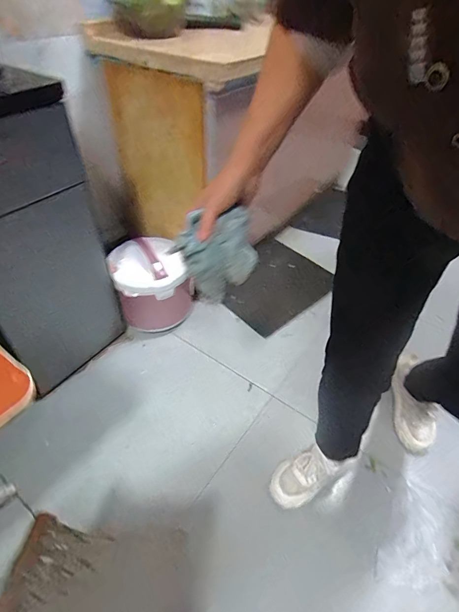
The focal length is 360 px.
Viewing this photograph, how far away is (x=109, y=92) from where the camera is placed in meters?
1.04

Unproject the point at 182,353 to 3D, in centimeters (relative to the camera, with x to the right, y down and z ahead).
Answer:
(-14.9, 15.2, 114.5)

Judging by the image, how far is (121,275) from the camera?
1.04 metres

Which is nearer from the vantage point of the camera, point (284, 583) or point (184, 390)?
point (284, 583)

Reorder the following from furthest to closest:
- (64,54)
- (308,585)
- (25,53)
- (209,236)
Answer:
(64,54) > (25,53) > (308,585) > (209,236)

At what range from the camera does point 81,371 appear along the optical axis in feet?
3.52

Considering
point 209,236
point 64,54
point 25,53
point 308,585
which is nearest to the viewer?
point 209,236

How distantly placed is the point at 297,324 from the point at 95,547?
84.5 cm

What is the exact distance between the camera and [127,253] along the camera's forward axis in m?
1.09

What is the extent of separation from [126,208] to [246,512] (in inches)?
39.93

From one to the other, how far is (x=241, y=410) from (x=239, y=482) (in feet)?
0.66

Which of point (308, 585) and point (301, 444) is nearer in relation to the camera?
point (308, 585)

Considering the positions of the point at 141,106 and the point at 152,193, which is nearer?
the point at 141,106

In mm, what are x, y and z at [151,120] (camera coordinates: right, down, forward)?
(-222, -525, 1015)

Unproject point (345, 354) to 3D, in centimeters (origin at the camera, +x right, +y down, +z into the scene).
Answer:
(19.8, 8.2, 60.7)

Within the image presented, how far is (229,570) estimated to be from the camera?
721 millimetres

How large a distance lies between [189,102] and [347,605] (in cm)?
116.3

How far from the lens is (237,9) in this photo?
1341 millimetres

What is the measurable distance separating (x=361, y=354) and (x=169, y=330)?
72.2cm

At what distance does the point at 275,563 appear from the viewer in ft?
2.46

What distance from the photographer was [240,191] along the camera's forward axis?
1.537 feet

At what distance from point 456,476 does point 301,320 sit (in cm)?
59.4

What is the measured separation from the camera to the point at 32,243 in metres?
0.94
